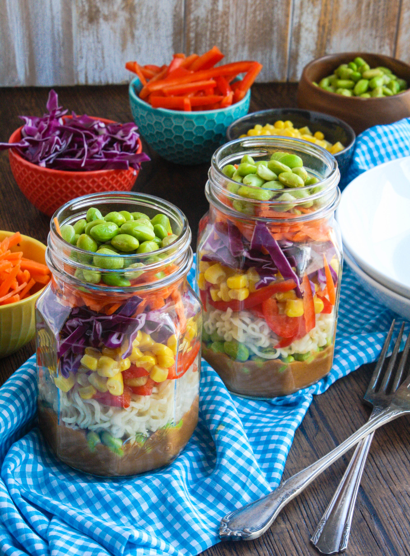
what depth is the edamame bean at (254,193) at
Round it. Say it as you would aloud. Fifty-four centimetres
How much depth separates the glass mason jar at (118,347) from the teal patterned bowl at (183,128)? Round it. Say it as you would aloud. Twenty-eight centimetres
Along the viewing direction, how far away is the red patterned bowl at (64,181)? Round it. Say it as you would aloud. Sixty-nine centimetres
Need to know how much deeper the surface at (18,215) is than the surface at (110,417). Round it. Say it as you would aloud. Twenty-three centimetres
